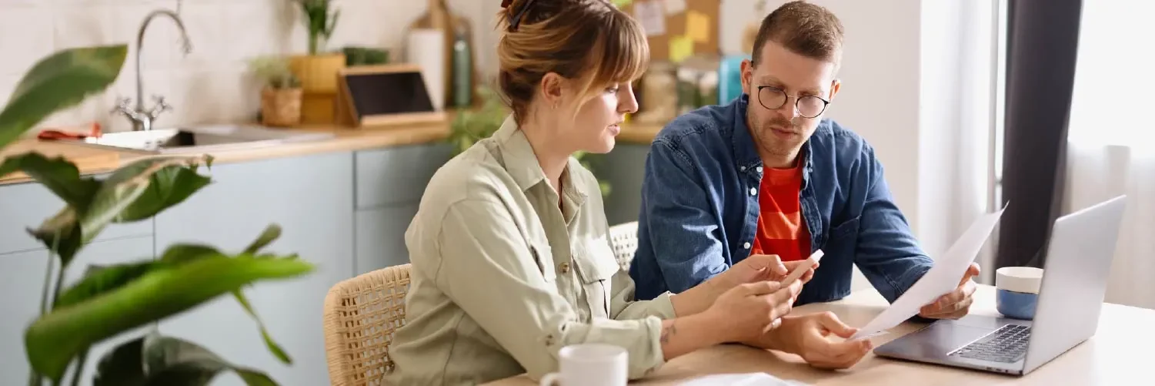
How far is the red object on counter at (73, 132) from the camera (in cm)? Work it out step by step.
Edge pixels: (37, 137), (101, 129)
Physical size ≈ 16.0 cm
Apparent size = √((101 - 37)² + (137 - 129)²) = 64 px
Focal length ≈ 1200 px
Depth = focal length × physical size / apparent size = 1200 × 16.0 / 64 = 300.0 cm
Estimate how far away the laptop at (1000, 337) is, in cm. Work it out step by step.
Edge pixels: (894, 358), (1125, 195)
Physical size ≈ 37.5 cm
Apparent size = √((1125 - 894)² + (358 - 195)²) = 283 px
Depth = focal length × physical size / apparent size = 1200 × 37.5 / 283 = 159.0 cm
